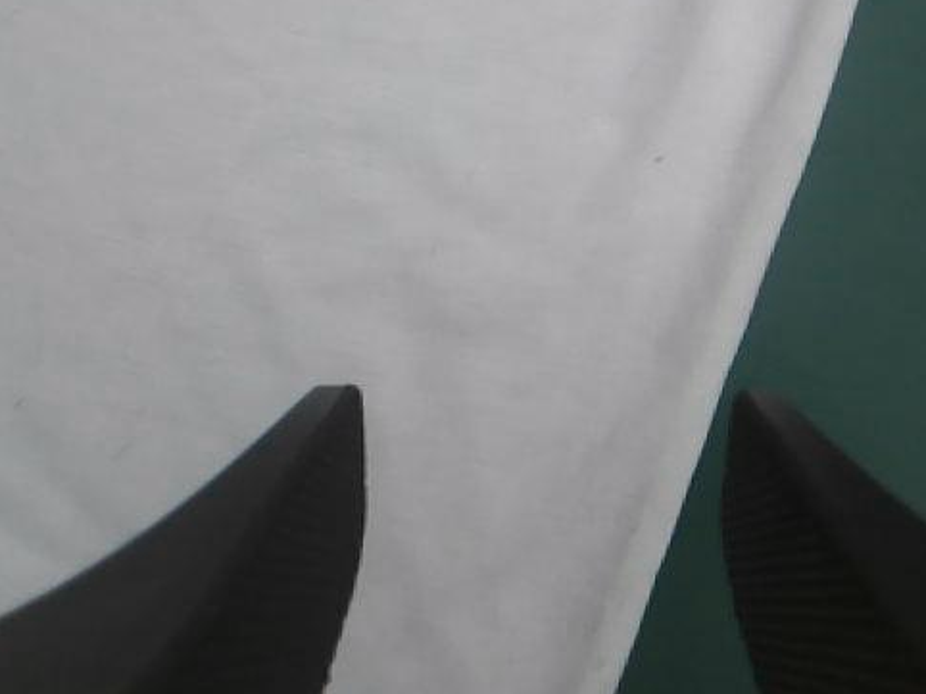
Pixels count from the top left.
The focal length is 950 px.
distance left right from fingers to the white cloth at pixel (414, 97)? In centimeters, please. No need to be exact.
4 cm to the left
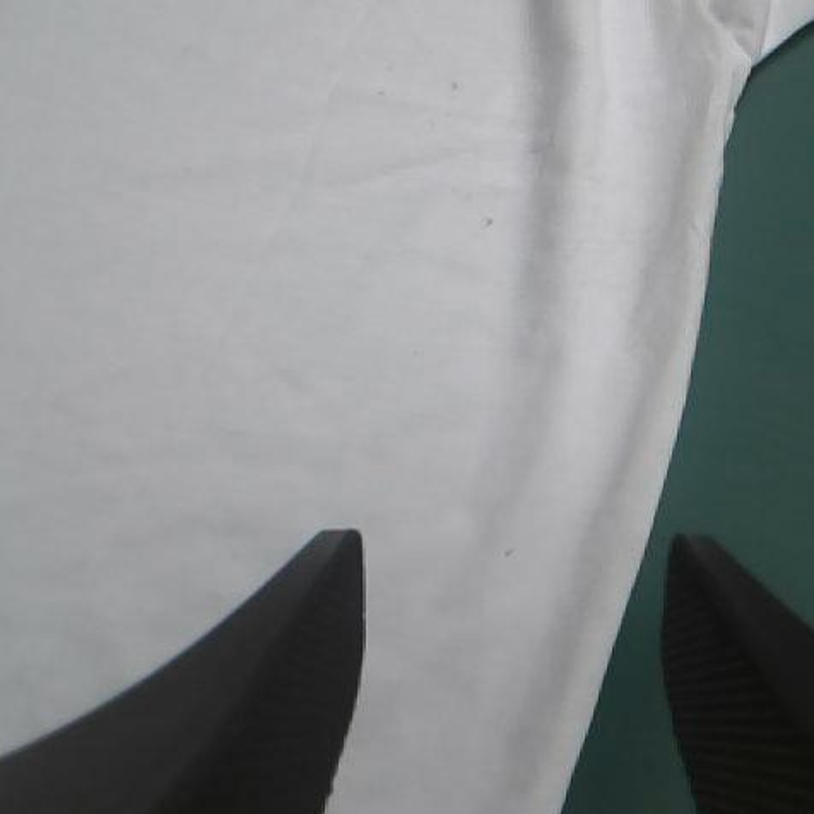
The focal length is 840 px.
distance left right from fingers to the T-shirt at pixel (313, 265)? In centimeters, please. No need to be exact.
7 cm to the left
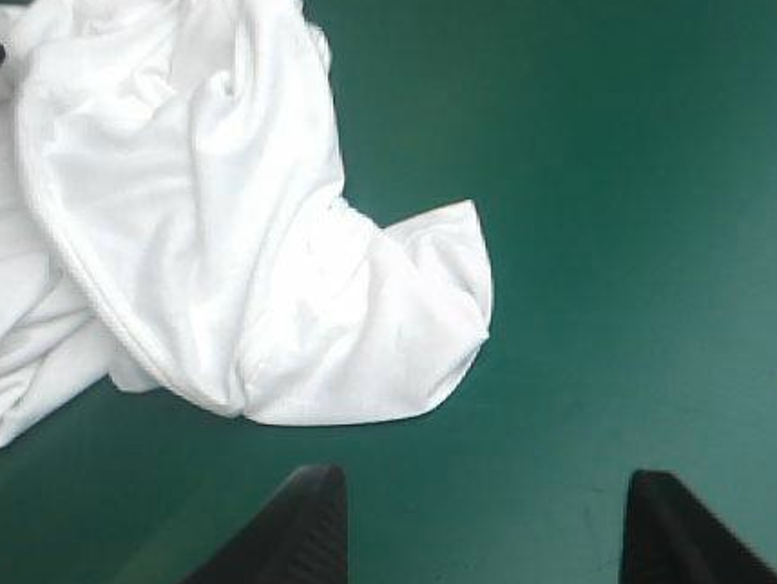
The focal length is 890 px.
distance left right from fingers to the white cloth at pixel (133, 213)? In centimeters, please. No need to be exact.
15 cm to the left
